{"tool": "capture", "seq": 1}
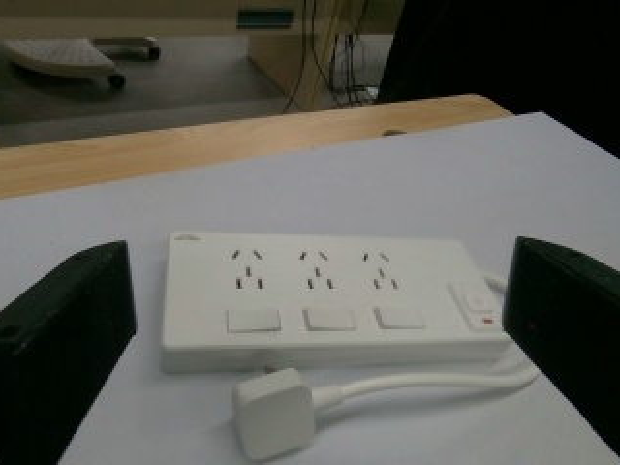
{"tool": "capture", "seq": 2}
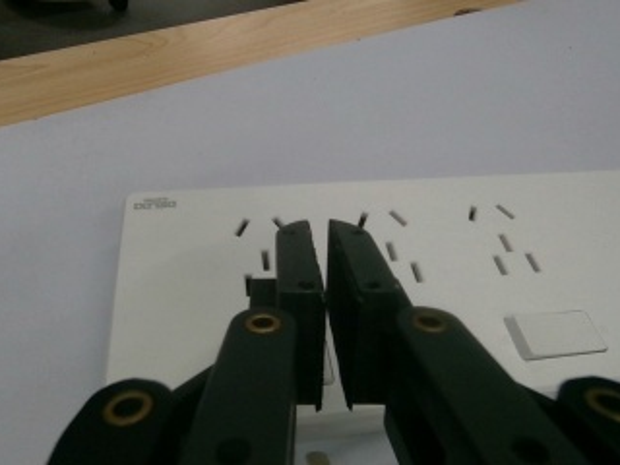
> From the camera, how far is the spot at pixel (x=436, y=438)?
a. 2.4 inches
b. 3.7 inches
a.
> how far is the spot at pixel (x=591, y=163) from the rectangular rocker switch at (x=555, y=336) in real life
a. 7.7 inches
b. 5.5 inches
b.
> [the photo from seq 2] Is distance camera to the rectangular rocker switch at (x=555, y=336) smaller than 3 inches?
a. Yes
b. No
b.
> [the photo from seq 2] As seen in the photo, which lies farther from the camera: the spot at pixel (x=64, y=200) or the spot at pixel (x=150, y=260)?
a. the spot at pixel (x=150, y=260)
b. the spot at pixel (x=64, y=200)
b.
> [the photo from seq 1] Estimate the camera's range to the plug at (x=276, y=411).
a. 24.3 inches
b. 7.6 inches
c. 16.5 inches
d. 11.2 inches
b.
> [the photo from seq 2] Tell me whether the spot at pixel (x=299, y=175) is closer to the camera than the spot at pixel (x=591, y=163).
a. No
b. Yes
b.
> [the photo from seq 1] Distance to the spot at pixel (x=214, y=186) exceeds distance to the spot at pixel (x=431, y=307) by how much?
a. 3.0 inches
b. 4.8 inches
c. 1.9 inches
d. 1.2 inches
a.
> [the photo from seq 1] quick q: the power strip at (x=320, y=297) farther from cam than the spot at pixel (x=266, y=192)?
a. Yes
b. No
b.
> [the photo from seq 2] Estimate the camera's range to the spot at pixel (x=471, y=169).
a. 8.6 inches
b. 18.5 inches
a.
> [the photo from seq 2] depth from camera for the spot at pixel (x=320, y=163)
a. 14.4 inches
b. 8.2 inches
b.
